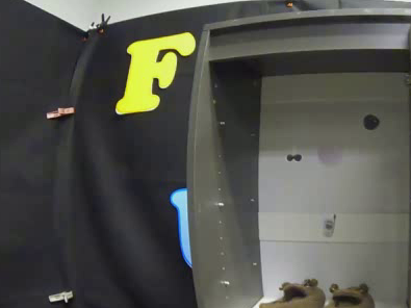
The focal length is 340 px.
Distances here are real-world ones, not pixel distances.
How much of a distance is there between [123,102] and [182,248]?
1.913ft

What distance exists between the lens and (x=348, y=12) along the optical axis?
1.680ft

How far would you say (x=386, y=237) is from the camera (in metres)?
0.631

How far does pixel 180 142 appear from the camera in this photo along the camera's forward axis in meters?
1.043

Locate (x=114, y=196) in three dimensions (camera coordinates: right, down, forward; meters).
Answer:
(-0.299, 0.136, 1.067)

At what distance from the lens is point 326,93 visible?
0.747m

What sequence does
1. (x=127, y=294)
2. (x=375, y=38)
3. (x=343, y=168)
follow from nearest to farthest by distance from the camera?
(x=375, y=38), (x=343, y=168), (x=127, y=294)

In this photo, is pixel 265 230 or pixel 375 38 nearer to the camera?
pixel 375 38

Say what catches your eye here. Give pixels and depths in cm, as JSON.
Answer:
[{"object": "grey shoe cabinet", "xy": [224, 157], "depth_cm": 66.3}]

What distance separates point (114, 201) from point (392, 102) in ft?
2.800

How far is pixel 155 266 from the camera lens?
0.987 metres

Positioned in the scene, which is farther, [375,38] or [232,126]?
[232,126]

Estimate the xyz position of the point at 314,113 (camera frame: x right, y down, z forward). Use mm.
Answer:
(244, -108, 752)

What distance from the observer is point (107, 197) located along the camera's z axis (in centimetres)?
106.1

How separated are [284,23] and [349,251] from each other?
0.560 metres

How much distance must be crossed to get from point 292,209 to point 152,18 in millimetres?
977

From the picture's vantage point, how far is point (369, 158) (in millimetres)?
676

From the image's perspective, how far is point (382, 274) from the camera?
2.044ft
